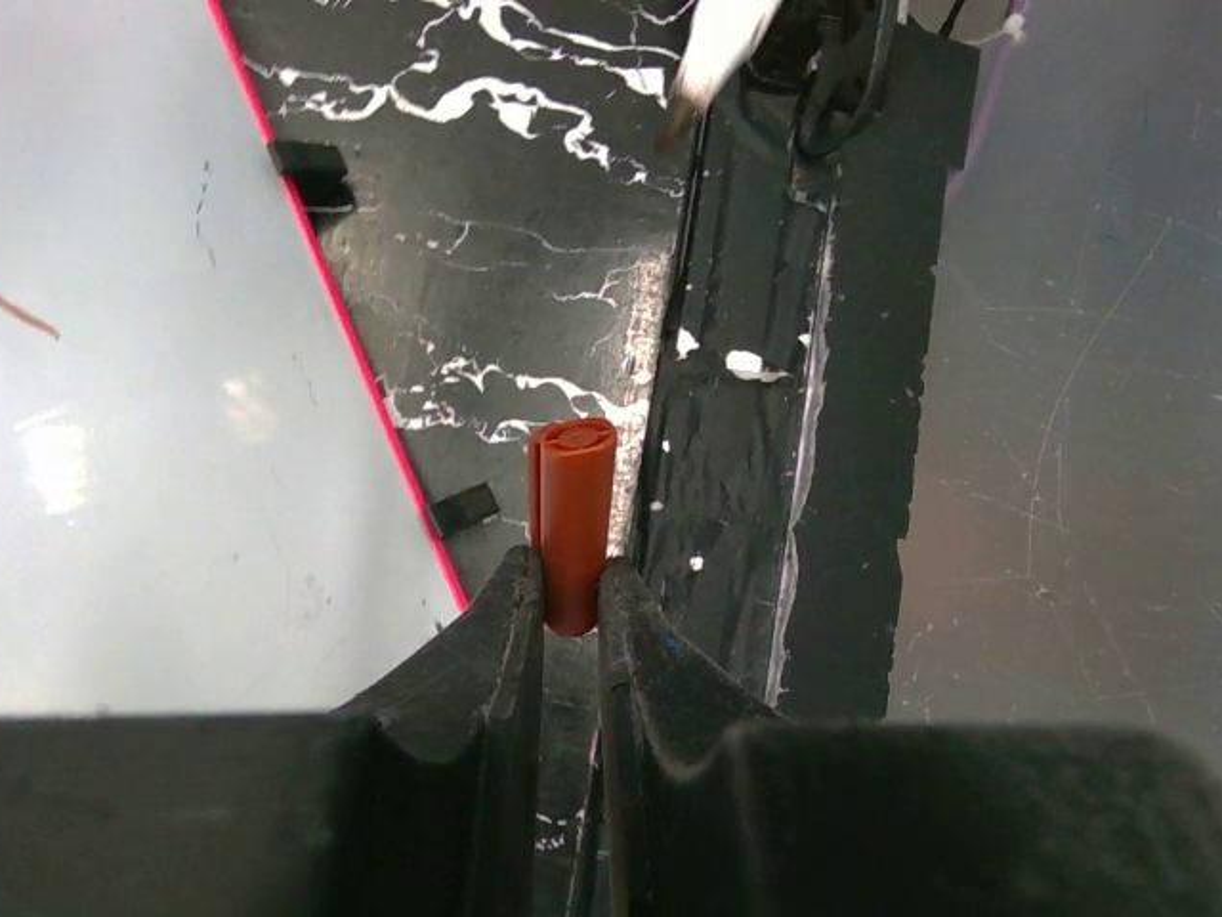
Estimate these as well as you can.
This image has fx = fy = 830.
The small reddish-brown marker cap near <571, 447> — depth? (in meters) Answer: Looks like 0.12m.
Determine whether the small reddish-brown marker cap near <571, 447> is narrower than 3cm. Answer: yes
